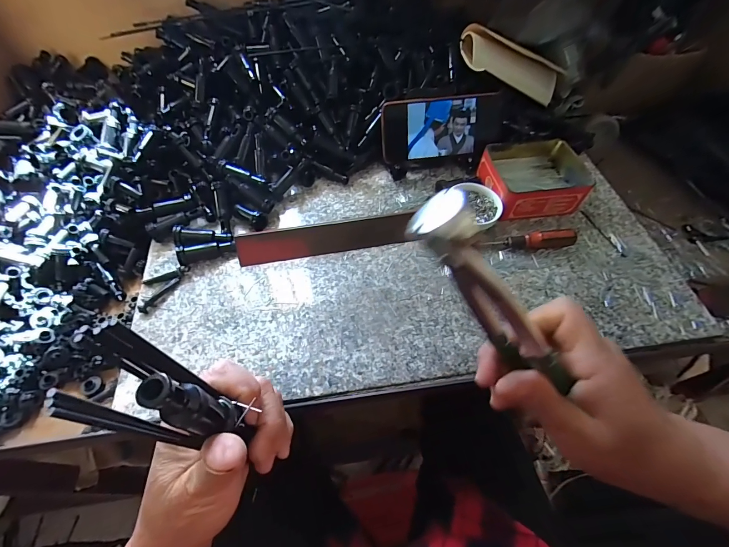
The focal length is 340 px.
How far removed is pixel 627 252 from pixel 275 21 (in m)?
0.601

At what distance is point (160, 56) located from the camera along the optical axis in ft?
1.714

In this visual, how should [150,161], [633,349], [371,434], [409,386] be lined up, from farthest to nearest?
[371,434]
[150,161]
[633,349]
[409,386]

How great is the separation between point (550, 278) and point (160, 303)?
0.454m

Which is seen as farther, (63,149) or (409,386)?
(63,149)

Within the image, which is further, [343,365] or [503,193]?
[503,193]

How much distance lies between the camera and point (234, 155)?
46.1 cm

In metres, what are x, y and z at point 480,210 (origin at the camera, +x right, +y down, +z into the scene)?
(0.152, -0.082, 0.443)

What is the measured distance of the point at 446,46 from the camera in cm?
52.5

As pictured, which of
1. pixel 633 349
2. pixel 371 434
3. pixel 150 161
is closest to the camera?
pixel 633 349

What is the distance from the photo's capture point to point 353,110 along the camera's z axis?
492mm

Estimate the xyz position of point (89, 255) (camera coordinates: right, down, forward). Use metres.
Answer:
(-0.330, -0.021, 0.405)

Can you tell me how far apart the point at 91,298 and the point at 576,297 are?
0.565 meters

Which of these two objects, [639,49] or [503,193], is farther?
[639,49]

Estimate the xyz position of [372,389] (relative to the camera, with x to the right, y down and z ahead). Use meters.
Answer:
(0.007, 0.114, 0.334)

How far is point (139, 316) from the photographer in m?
0.366

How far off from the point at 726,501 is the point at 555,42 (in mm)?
688

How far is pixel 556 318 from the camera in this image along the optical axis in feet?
0.619

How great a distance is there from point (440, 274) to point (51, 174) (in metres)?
0.502

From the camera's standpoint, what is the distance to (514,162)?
0.500 meters

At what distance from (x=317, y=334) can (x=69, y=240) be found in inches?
12.56

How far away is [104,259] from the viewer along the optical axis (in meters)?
0.411

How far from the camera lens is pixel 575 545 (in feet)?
3.404
